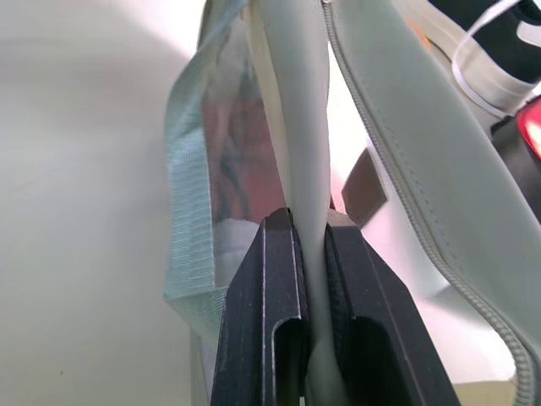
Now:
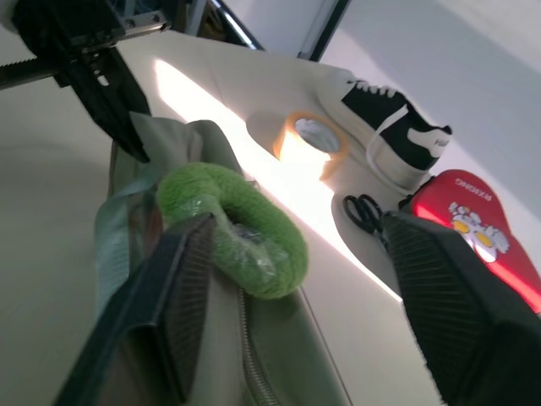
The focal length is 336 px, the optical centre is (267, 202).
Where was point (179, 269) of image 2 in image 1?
on the gripper
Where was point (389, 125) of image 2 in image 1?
[488, 21]
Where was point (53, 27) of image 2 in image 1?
out of view
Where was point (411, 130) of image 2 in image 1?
[522, 25]
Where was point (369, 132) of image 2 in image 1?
[458, 34]
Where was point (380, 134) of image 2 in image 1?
[474, 36]
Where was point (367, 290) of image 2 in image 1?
hidden
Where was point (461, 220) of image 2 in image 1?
out of view
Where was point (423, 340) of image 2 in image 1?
on the gripper
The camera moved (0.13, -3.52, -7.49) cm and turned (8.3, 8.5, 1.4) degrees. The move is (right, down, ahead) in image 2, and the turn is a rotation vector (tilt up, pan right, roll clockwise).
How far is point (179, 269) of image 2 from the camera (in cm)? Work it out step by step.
In image 1: it moves with the camera, so can't triangulate
Depth by eye ≈ 6.9 cm
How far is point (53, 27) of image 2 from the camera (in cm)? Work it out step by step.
In image 1: out of view, so can't triangulate
Depth by eye ≈ 17.9 cm
